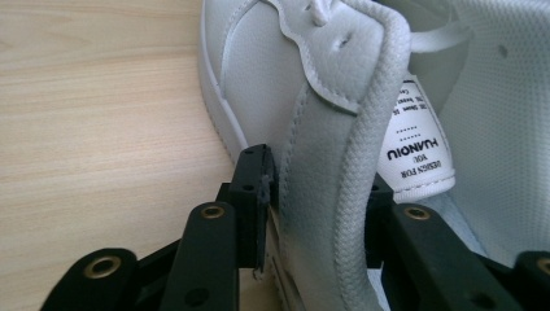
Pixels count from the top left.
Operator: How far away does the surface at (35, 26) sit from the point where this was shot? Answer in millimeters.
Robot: It's roughly 174 mm from the lens.
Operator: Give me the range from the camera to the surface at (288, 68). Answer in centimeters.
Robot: 8.4 cm from the camera.
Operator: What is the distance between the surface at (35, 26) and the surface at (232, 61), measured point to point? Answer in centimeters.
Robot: The distance is about 15.0 cm.
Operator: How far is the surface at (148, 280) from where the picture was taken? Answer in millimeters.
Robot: Roughly 64 mm from the viewpoint.
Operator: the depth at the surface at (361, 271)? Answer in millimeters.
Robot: It's 73 mm away.
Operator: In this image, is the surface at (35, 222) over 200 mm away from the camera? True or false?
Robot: False.
